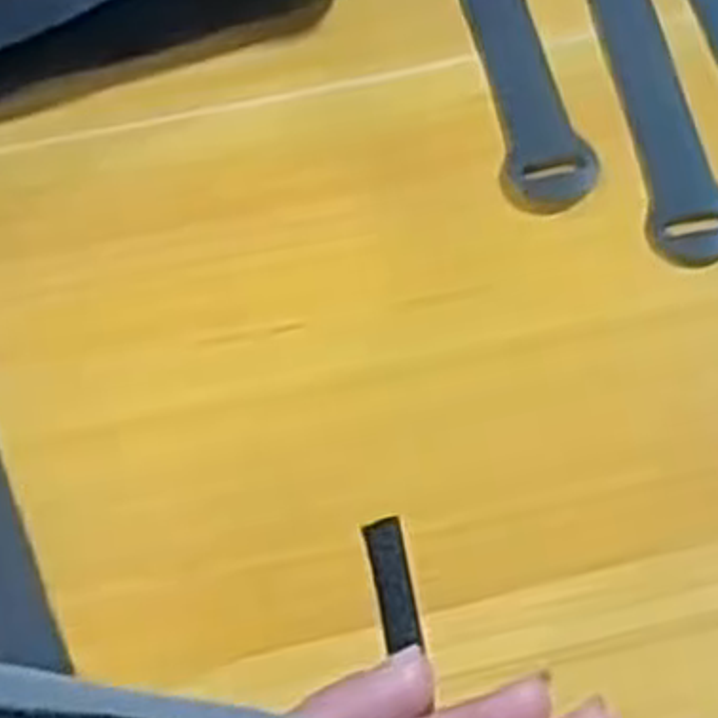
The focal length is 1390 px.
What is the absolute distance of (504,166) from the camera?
0.43m

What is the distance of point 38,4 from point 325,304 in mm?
138

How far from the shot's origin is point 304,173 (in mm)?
442

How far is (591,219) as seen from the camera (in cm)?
41.9

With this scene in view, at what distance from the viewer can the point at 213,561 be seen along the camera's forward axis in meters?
0.38

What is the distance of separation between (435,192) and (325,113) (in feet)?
0.17

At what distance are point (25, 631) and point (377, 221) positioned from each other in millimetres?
156

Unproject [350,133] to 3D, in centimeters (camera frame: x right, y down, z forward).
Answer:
(-0.3, -7.3, 44.9)

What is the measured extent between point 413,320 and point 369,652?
0.329ft

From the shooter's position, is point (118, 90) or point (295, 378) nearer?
point (295, 378)

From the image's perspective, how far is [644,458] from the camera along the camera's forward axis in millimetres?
383

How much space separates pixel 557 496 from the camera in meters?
0.38

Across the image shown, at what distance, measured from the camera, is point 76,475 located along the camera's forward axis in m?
0.39

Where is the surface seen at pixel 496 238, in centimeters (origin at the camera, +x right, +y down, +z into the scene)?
(4.2, -3.7, 41.9)

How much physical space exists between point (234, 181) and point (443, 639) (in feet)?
0.54

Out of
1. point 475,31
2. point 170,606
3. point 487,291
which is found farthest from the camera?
point 475,31

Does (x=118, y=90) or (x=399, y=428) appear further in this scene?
(x=118, y=90)

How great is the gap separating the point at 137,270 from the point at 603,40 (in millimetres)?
171

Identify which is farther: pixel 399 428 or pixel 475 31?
pixel 475 31

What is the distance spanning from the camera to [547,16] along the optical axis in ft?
1.52

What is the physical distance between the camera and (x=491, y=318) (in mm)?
406

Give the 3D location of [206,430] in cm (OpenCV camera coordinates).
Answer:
(-4.3, 2.0, 40.0)

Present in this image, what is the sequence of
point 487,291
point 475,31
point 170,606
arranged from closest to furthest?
point 170,606 < point 487,291 < point 475,31
